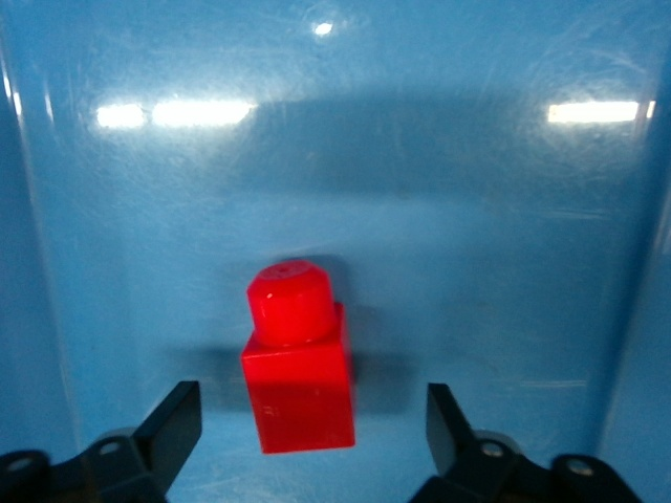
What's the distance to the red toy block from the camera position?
11.8 cm

